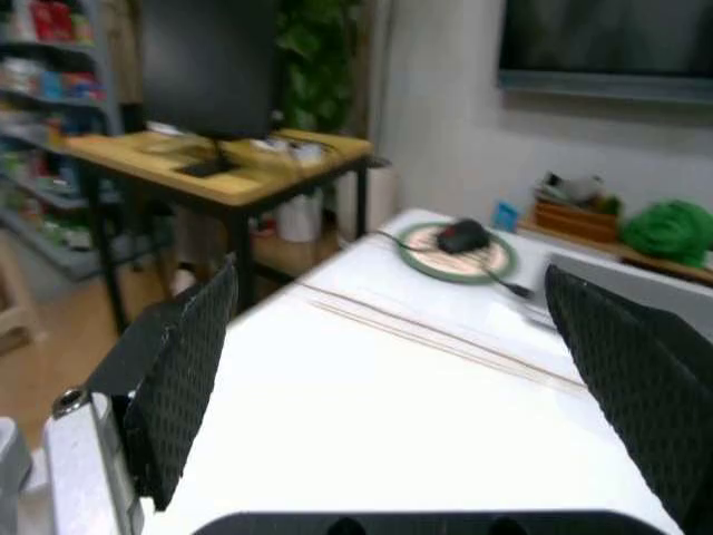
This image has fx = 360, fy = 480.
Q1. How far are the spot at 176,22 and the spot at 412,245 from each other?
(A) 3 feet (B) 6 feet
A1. (A) 3 feet

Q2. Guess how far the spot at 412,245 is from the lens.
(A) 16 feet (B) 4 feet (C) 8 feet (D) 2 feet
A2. (D) 2 feet

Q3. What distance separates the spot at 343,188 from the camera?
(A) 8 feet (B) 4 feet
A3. (A) 8 feet

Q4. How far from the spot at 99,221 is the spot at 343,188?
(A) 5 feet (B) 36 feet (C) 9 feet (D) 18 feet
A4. (A) 5 feet

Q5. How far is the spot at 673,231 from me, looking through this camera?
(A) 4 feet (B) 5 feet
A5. (B) 5 feet

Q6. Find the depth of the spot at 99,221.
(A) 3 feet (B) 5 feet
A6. (B) 5 feet

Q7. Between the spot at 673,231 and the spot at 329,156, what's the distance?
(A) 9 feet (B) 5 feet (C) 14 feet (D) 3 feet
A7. (B) 5 feet

